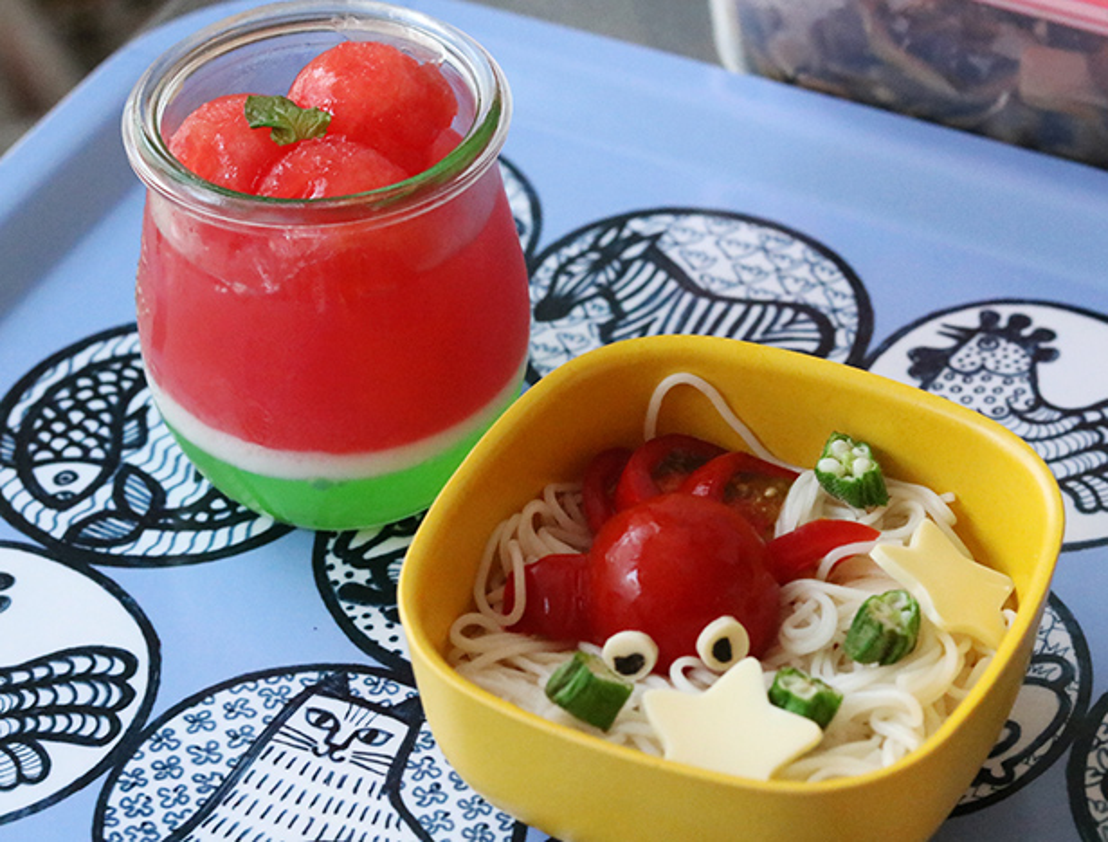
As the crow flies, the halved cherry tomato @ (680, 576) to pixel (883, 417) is 0.051 meters.
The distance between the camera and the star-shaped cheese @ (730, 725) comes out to 0.323 meters.
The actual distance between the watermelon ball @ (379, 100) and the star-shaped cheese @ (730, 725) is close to 0.128 meters.
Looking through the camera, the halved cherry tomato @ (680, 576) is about 0.342 meters away.
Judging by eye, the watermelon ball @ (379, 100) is 0.366 meters from the camera.
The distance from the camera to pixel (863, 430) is 0.368 meters.
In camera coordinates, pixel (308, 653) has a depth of 0.383 meters.
